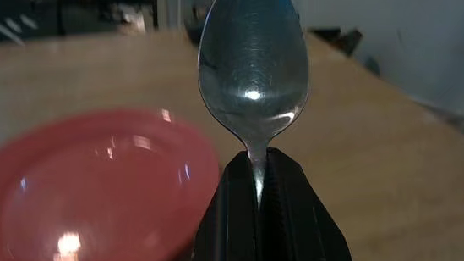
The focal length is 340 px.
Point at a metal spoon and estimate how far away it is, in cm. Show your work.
Position in the image: (253, 57)
Edges: (199, 72), (308, 72)
Span in the image = 308 - 199 = 109 px
Actual span ≈ 3.9 cm
Distance from the camera = focal length * actual span / span in the image = 340 * 3.9 / 109 = 12.2 cm
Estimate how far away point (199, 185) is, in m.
0.27
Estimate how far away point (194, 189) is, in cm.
27.2
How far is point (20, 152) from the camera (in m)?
0.32
